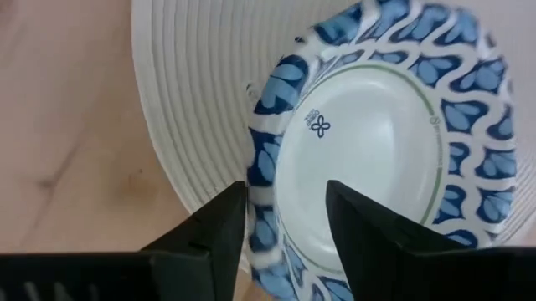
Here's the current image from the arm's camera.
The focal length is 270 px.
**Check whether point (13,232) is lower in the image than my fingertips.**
yes

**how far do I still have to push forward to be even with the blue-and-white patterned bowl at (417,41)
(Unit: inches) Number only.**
2.3

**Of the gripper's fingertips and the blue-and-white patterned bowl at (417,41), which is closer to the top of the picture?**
the blue-and-white patterned bowl at (417,41)

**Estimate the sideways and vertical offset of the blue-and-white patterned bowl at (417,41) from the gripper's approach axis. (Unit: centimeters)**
right 6.8, up 6.0

